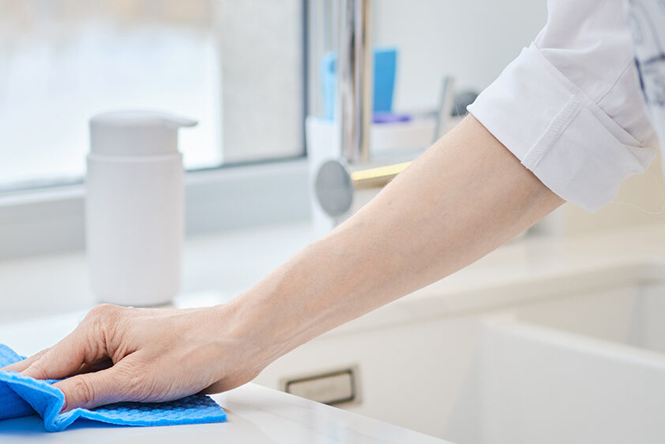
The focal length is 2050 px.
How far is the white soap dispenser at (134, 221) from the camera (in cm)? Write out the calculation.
Endpoints: (144, 111), (126, 305)
Actual size ≈ 14.1 cm
Size in pixels = √((144 - 126)² + (305 - 111)²) = 195 px
Distance from the camera = focal length · actual size / size in pixels = 2050 · 14.1 / 195 = 148.2 cm
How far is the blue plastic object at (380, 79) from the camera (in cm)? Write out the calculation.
Endpoints: (321, 84), (396, 84)
Actual size ≈ 6.3 cm
Size in pixels = 396 - 321 = 75 px
Distance from the camera = focal length · actual size / size in pixels = 2050 · 6.3 / 75 = 172.2 cm
